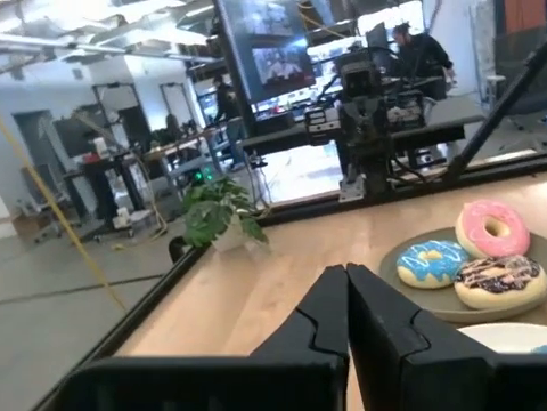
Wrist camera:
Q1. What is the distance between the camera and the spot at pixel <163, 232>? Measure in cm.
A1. It's 386 centimeters away.

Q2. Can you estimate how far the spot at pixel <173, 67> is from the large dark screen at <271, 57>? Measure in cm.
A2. Around 356 centimeters, point to point.

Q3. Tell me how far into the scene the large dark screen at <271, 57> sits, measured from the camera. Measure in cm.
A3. It's roughly 133 centimeters from the lens.

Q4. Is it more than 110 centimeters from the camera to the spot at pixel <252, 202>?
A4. No.

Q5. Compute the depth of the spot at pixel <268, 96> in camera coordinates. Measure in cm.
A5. 130 centimeters or so.

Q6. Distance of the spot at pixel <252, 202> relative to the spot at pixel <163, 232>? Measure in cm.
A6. The distance is about 330 centimeters.

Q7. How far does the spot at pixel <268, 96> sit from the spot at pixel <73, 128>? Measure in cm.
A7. They're about 346 centimeters apart.

